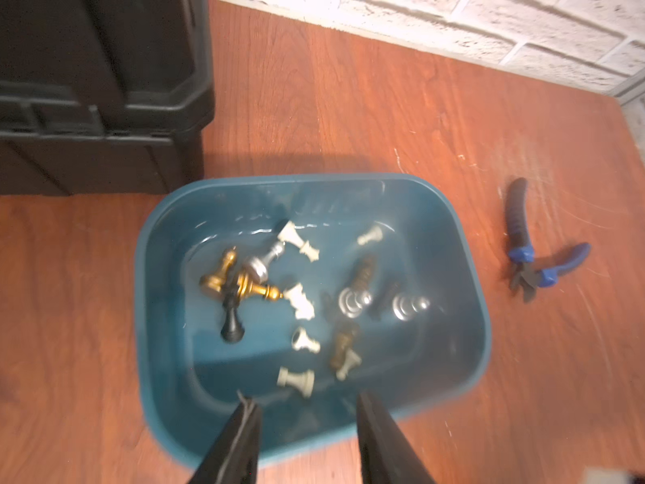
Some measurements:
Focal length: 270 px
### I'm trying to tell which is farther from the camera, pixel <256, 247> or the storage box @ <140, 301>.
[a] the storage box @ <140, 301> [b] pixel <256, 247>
b

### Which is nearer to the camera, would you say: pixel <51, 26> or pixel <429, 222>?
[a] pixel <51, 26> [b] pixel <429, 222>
a

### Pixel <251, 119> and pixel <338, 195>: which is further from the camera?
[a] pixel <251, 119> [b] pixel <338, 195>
a

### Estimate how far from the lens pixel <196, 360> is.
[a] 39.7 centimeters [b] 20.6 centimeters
b

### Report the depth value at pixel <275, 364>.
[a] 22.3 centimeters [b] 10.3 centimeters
a

